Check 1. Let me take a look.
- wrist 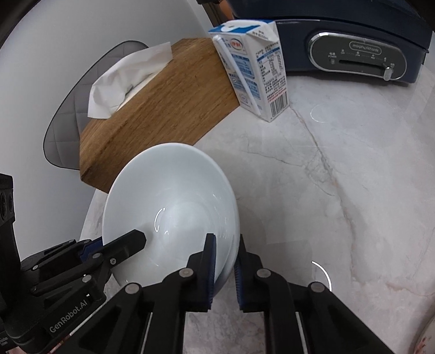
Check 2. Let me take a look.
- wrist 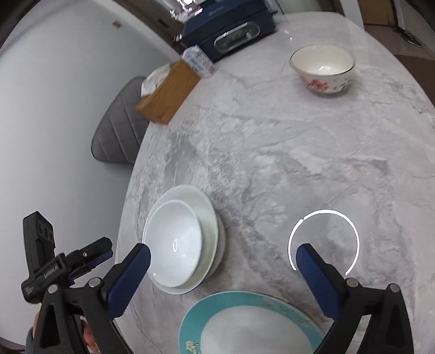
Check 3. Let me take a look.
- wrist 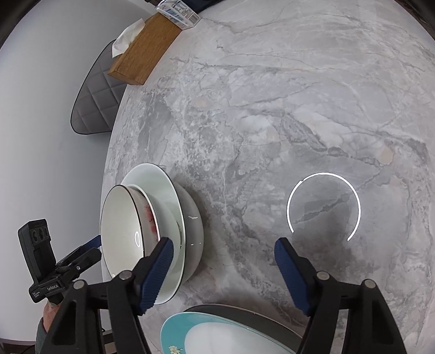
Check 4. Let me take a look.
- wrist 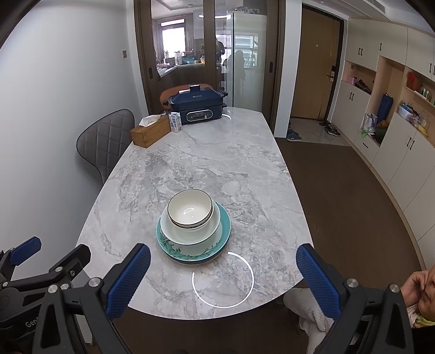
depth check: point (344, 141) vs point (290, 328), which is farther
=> point (344, 141)
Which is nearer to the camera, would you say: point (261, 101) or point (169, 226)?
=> point (169, 226)
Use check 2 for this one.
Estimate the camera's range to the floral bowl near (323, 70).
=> ~25.2 cm
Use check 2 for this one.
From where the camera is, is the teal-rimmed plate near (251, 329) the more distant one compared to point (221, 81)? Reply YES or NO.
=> NO
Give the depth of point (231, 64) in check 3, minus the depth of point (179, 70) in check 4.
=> -161.4 cm
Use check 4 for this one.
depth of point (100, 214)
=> ~55.8 cm
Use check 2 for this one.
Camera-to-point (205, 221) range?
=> ~21.4 cm
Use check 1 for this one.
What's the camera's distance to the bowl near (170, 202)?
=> ~16.0 cm
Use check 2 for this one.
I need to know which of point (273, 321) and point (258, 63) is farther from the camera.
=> point (258, 63)
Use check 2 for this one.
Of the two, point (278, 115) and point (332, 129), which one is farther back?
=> point (278, 115)
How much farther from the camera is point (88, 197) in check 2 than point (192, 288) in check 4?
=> 36.0 cm
